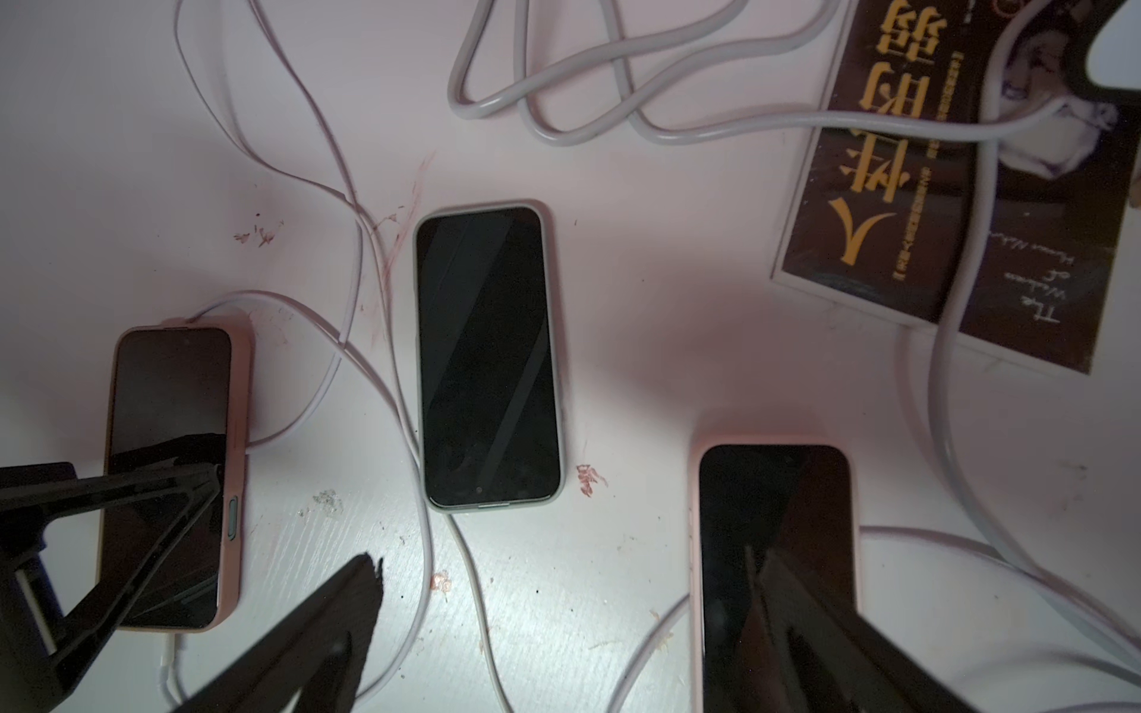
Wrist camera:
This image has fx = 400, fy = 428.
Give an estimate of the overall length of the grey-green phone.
0.150 metres
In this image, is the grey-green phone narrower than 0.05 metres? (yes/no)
no
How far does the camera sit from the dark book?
0.201 metres
